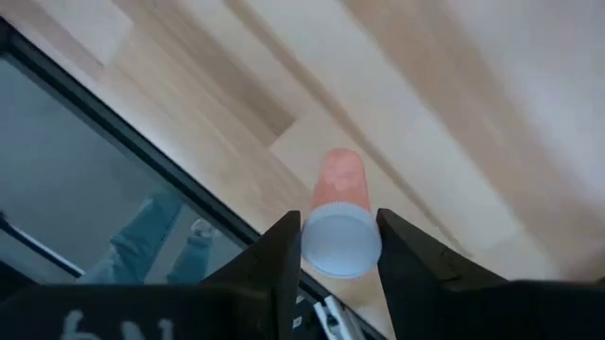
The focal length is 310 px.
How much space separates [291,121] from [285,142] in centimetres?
1.4

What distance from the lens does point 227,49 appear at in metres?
0.17

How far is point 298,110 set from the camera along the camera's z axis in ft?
0.59

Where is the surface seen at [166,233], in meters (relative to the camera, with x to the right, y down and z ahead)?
(-0.103, 0.047, 0.227)

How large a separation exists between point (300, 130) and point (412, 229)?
0.11 metres

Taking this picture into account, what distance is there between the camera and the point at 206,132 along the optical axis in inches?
7.49

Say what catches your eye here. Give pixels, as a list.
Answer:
- orange medicine bottle (337, 189)

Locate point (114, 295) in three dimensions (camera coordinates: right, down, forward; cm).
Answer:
(-2.2, 1.4, 3.5)

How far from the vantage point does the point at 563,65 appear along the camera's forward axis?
0.16 metres

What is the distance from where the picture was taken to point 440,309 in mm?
61

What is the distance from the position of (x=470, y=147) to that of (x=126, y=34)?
207mm

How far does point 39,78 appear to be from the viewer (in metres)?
0.18

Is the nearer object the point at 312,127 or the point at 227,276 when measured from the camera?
the point at 227,276

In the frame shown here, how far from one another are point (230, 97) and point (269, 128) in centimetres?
2.9

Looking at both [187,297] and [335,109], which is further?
[335,109]

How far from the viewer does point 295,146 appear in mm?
189

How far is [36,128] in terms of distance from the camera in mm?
199
